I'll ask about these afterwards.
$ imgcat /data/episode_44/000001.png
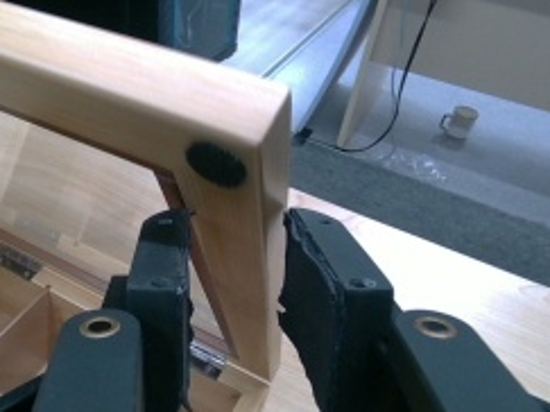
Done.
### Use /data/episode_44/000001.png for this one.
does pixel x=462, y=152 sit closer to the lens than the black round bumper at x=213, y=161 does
No

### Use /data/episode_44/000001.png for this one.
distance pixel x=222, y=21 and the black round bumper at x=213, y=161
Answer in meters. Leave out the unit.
2.06

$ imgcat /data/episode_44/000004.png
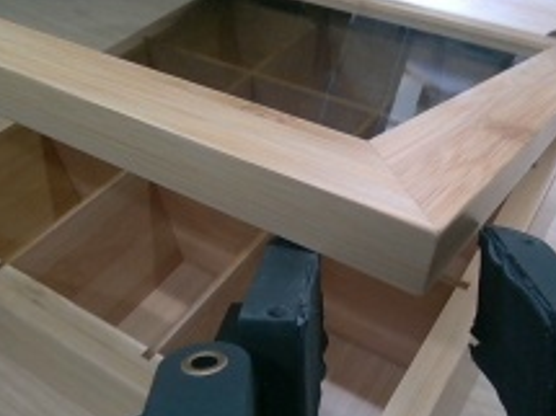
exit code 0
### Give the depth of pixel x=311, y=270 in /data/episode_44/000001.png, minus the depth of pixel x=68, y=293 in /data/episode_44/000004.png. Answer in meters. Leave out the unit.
-0.15

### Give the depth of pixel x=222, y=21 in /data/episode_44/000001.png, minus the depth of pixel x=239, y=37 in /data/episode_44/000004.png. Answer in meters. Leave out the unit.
1.66

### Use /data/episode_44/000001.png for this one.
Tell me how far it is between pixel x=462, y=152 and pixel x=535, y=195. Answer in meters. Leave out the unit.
0.28

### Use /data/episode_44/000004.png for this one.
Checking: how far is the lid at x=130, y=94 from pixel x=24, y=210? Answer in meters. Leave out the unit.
0.19

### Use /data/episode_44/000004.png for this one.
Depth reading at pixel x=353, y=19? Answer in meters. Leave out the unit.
0.30

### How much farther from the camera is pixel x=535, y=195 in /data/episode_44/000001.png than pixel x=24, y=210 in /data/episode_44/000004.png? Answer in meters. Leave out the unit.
1.50

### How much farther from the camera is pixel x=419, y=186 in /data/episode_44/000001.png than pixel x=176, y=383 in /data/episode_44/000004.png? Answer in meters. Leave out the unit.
1.65

